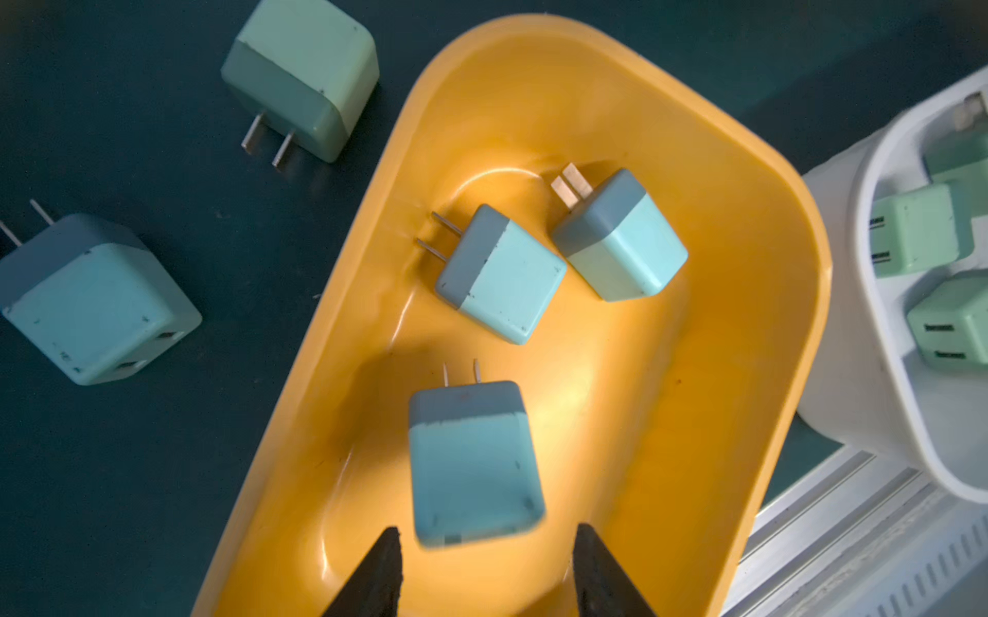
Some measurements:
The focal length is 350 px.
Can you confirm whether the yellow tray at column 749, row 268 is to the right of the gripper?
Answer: Yep.
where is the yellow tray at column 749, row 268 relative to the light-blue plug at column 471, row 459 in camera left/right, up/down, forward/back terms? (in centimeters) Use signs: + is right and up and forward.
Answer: [11.5, 6.0, 4.2]
